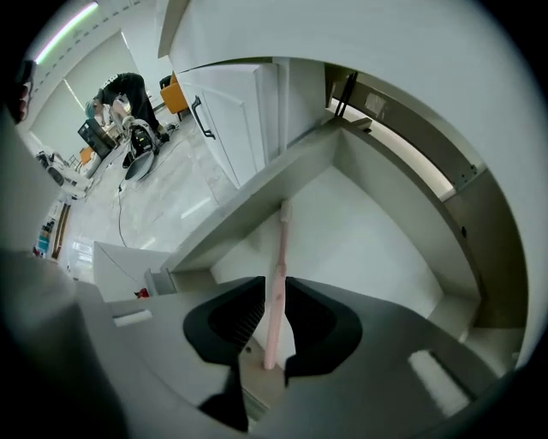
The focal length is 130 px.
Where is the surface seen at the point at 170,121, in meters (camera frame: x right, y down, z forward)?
(-1.644, -1.504, 1.430)

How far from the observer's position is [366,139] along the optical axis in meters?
0.097

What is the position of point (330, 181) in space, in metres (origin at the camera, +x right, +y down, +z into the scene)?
(0.069, -0.044, 0.152)

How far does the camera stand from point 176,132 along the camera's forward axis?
123.6 cm

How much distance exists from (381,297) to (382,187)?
0.122 m

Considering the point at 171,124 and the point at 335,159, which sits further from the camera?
the point at 171,124

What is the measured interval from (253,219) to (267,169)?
0.175 feet

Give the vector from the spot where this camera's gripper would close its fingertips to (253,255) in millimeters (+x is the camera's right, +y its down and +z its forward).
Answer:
(-17, -9, 35)

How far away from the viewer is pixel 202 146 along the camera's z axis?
3.334 feet

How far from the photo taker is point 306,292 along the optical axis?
0.075 metres

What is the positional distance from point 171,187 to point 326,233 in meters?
1.132

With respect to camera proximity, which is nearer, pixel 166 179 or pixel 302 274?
pixel 302 274

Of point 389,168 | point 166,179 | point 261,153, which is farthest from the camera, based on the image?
point 166,179

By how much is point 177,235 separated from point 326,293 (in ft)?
2.884

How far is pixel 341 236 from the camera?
133 millimetres

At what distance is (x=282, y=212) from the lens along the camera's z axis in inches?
5.73

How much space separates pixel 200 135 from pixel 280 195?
1.495 m

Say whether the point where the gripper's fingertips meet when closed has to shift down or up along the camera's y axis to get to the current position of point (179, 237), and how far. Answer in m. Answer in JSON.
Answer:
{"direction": "down", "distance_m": 0.071}

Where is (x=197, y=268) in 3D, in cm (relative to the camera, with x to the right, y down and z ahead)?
(-8.5, 5.7, 12.4)

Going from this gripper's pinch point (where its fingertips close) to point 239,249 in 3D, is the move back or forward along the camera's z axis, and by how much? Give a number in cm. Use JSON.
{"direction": "forward", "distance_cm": 3.9}

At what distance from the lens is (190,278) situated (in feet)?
0.365

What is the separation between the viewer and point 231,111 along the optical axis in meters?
0.130

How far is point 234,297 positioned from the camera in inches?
2.66

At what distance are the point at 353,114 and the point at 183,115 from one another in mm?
2284

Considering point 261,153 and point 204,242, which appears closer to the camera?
point 204,242

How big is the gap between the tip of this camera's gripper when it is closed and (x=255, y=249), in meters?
0.043

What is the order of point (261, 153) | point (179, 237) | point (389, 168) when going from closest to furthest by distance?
point (389, 168)
point (261, 153)
point (179, 237)
